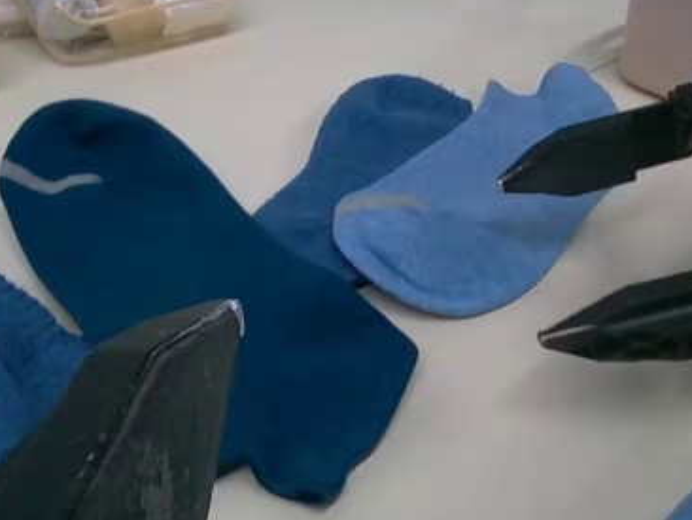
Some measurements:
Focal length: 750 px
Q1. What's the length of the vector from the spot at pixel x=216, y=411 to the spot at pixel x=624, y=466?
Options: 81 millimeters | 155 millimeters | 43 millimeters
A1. 155 millimeters

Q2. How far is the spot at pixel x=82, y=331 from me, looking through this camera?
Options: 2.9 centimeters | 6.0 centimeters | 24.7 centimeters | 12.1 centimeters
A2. 24.7 centimeters

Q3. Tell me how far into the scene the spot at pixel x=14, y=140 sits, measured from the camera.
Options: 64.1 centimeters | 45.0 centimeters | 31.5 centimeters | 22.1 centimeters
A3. 31.5 centimeters

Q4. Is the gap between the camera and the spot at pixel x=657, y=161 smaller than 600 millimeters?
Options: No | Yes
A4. Yes

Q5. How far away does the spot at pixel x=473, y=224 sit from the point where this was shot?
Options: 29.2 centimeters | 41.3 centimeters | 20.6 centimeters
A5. 29.2 centimeters

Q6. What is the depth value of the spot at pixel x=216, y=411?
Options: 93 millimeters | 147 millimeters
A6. 93 millimeters

